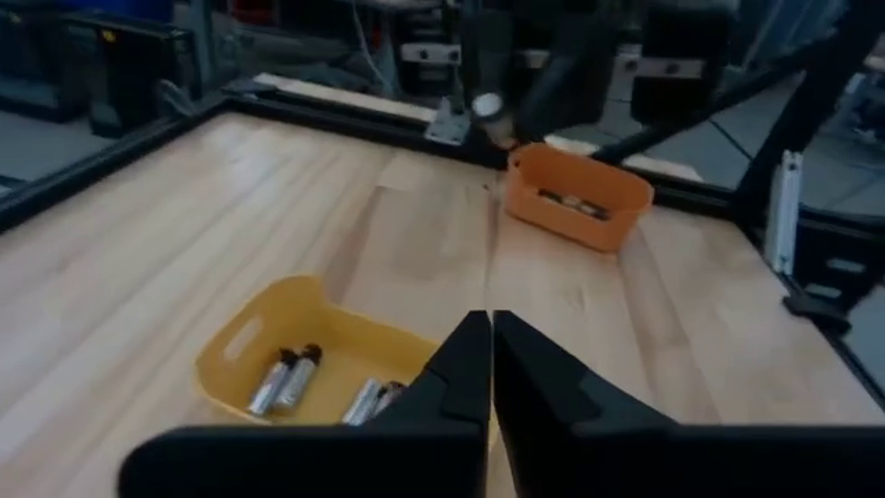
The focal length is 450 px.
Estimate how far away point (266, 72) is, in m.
3.19
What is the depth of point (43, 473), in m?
0.22
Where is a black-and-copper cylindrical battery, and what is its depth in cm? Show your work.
Pixel: (309, 358)
Edges: (284, 405), (316, 347)
Apparent span = sqrt((316 - 284)^2 + (405 - 347)^2) = 66 px
Physical span ≈ 4.3 cm
Depth = focal length * physical span / apparent span = 450 * 4.3 / 66 = 29.3 cm
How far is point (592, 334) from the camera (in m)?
0.38
